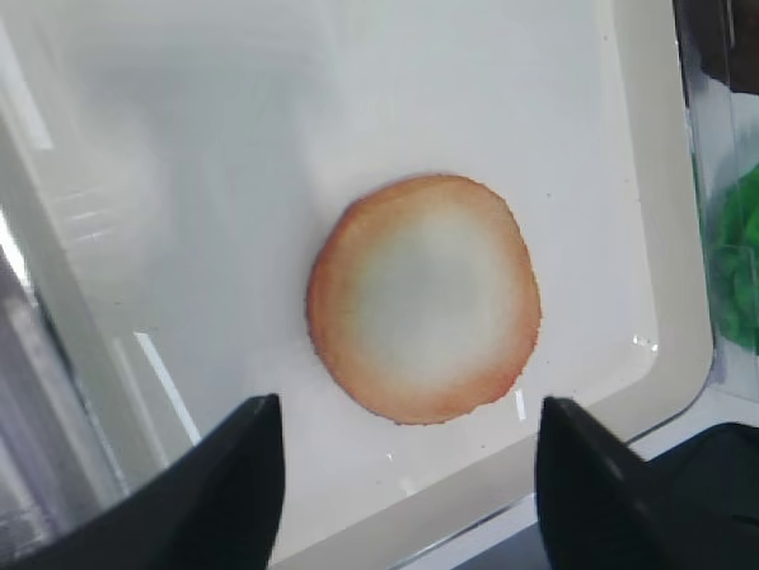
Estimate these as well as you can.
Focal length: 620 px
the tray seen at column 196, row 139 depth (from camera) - 203 mm
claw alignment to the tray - left 68 mm and up 38 mm
